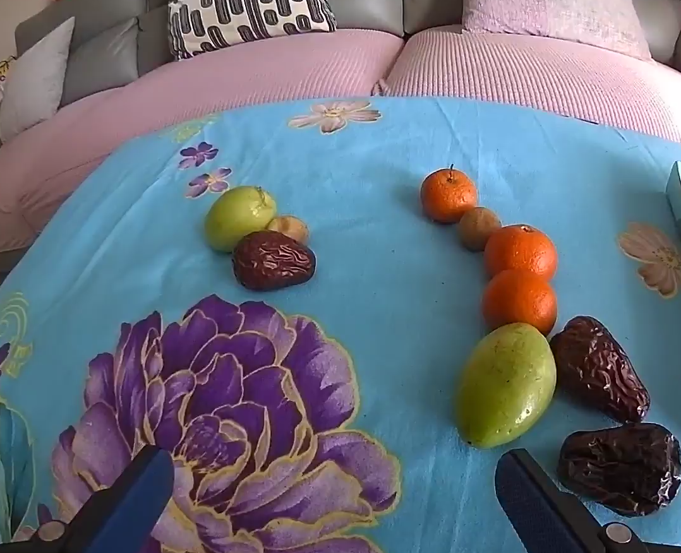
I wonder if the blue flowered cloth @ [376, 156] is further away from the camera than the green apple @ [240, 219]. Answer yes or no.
yes

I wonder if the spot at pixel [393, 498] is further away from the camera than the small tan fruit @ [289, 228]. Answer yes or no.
no

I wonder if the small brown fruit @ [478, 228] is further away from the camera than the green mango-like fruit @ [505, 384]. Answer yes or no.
yes

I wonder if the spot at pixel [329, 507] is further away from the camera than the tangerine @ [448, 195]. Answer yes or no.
no

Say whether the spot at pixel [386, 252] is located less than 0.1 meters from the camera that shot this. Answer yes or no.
no

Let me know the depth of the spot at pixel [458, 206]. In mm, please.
224

